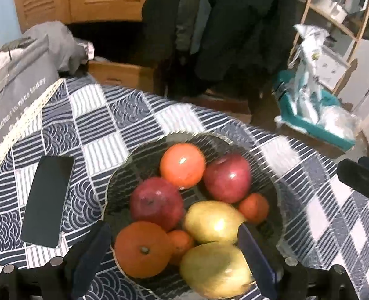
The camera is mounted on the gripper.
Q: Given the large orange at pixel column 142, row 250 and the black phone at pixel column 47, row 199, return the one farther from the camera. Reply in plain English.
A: As for the large orange at pixel column 142, row 250 and the black phone at pixel column 47, row 199, the farther away is the black phone.
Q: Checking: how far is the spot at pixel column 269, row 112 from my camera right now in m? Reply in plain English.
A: The depth at the spot at pixel column 269, row 112 is 0.588 m.
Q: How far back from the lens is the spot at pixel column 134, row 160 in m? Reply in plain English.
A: The depth at the spot at pixel column 134, row 160 is 0.291 m.
